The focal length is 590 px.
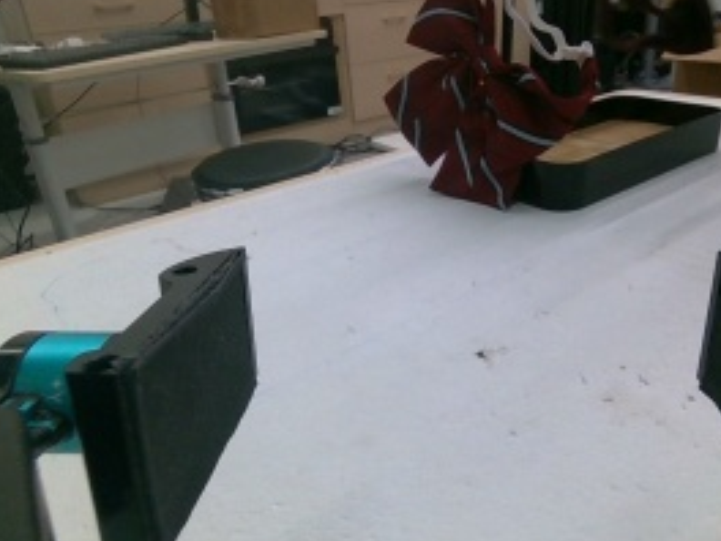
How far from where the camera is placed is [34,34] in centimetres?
213.1

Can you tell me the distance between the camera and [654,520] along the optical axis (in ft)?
0.486

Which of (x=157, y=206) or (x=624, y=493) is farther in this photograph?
(x=157, y=206)

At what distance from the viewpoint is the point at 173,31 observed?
5.292 ft

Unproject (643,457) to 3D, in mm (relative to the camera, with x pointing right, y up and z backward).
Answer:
(83, -55, -167)

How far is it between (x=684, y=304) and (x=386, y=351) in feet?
0.418

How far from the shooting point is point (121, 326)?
0.271 metres

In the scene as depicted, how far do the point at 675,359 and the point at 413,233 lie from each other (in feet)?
0.528

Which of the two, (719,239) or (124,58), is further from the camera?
(124,58)

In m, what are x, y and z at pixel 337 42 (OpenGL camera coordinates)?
(-0.103, 1.067, -2.757)

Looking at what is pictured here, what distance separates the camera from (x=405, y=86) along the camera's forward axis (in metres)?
0.392

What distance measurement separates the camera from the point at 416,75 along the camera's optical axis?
15.03 inches

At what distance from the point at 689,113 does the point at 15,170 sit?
2.354 metres

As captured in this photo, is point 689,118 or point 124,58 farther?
point 124,58

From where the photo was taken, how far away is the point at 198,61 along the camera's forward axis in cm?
139.9

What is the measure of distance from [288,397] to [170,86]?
2.227 metres

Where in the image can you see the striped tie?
(484,121)

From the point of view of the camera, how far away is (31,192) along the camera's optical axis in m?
2.298
